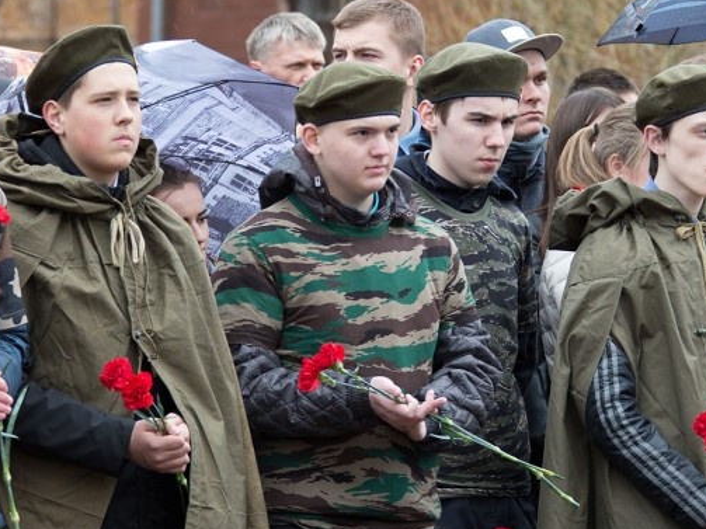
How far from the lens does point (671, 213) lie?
390 inches

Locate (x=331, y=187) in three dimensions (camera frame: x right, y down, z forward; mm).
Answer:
(-54, -198, 9465)

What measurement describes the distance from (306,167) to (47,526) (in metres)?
1.37

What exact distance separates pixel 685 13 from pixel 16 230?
402cm

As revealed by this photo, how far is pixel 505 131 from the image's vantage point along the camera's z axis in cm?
1057

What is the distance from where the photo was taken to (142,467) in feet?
29.0

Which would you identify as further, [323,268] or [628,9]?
[628,9]

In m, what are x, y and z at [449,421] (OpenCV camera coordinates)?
(0.24, 0.38, 9.00)

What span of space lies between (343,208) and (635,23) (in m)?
3.40

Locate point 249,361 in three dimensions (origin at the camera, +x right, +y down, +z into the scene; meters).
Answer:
(-0.26, 0.24, 9.20)

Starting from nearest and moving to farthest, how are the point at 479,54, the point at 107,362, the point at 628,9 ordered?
the point at 107,362
the point at 479,54
the point at 628,9

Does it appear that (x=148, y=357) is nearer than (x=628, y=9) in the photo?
Yes

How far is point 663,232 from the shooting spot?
9.85 metres

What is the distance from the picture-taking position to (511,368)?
1038 centimetres

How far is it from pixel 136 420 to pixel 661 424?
159 centimetres

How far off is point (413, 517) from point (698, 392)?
834 millimetres

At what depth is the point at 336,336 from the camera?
363 inches

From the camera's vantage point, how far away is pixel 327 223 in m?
9.39

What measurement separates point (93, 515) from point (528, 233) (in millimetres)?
2430

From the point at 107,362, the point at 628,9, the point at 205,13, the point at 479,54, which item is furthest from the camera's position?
the point at 205,13

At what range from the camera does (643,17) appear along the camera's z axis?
12.5 metres

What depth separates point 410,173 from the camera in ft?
35.4

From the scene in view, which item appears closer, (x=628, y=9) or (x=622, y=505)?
(x=622, y=505)
